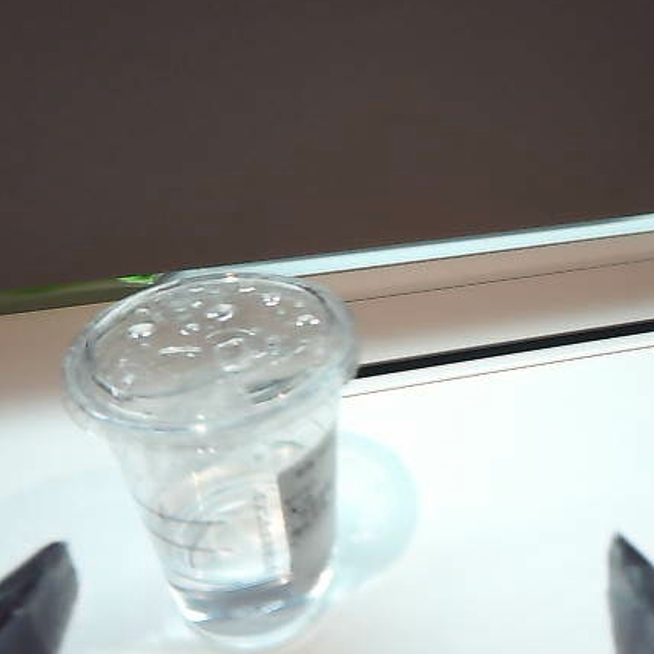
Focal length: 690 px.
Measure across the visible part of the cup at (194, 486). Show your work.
Real span ~ 13.5 cm
Opposite edges: (180, 608), (221, 273)
Apparent span = sqrt((221 - 180)**2 + (608 - 273)**2) = 337 px
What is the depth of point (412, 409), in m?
0.399
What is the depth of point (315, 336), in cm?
25.0
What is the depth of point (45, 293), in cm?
50.3
